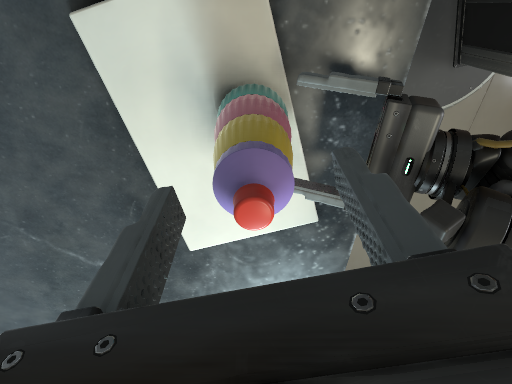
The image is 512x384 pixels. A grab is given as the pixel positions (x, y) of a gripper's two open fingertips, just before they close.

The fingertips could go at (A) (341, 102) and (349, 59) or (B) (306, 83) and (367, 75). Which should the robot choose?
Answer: A

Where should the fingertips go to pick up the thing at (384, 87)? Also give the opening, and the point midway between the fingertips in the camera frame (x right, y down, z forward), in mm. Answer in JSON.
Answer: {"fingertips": [[339, 100], [345, 60]], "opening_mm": 38, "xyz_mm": [85, -109, 309]}

